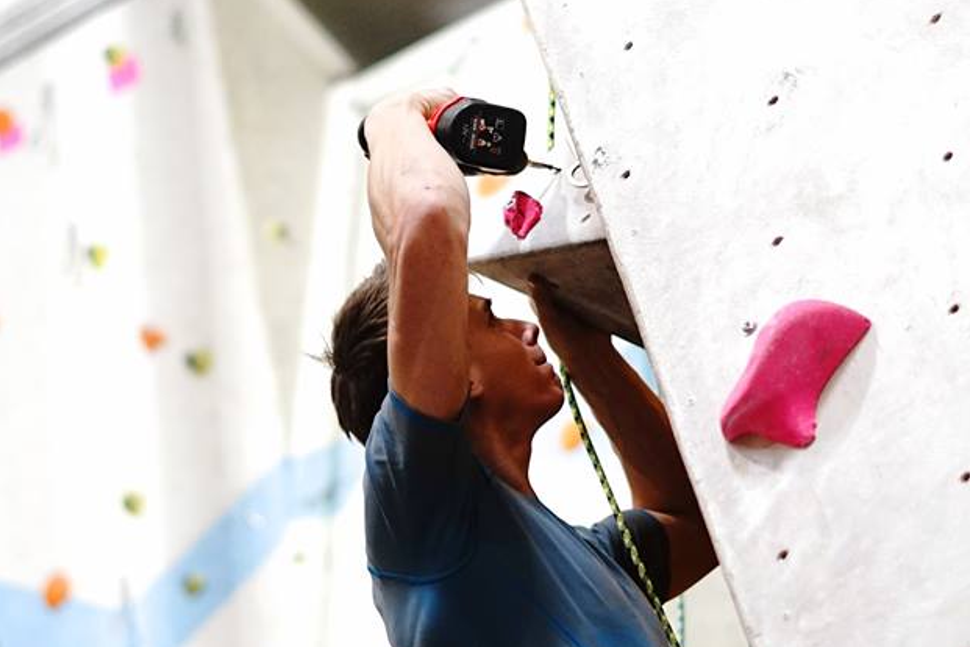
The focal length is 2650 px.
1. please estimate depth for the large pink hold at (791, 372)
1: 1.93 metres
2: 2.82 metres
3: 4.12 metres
2: 2.82 metres
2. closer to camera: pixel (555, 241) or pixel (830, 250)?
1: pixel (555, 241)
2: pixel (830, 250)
2: pixel (830, 250)
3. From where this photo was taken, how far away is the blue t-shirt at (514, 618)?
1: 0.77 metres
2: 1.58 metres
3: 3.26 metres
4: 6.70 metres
3: 3.26 metres
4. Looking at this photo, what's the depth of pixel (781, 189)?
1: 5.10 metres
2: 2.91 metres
2: 2.91 metres
